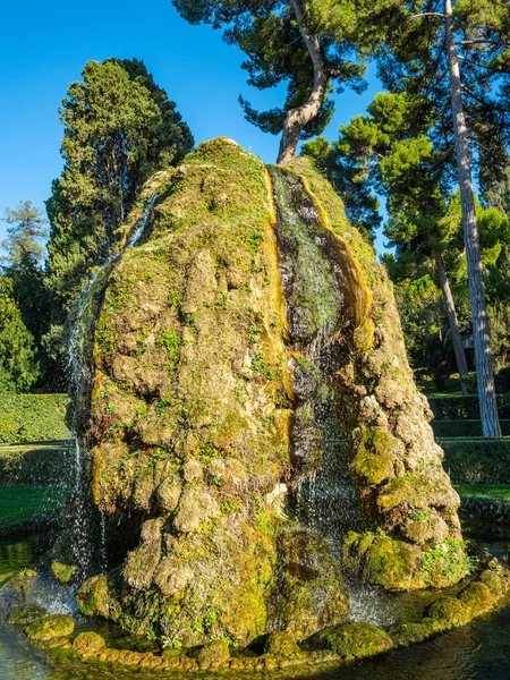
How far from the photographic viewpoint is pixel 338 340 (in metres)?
8.77

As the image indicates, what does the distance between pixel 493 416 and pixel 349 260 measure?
34.4 ft

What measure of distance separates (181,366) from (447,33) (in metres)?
17.3

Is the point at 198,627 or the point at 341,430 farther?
the point at 341,430

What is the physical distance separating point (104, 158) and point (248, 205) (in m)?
22.1

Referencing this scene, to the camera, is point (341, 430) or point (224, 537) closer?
point (224, 537)

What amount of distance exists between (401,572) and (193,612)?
3062mm

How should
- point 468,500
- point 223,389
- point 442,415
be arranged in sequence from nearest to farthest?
1. point 223,389
2. point 468,500
3. point 442,415

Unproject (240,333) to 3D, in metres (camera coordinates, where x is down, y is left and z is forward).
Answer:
(-0.08, 0.18, 7.49)

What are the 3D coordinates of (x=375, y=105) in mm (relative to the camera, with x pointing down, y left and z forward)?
(-11730, -6050, 28812)

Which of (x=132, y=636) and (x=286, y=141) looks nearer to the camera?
(x=132, y=636)

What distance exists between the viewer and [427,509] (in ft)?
26.7

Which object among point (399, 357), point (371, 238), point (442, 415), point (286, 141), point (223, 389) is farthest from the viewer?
point (371, 238)

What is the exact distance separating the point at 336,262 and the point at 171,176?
2.99 meters

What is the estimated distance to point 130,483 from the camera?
7043 millimetres

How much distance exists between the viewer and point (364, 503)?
8641mm

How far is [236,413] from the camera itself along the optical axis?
7.10 m

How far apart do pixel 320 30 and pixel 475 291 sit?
9.88 m

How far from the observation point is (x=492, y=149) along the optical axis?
2180cm

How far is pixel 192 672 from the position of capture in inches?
212

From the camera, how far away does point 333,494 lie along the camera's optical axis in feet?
35.0

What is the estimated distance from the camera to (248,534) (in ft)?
21.8

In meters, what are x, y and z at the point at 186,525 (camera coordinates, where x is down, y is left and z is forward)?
(2.04, 0.76, 6.34)
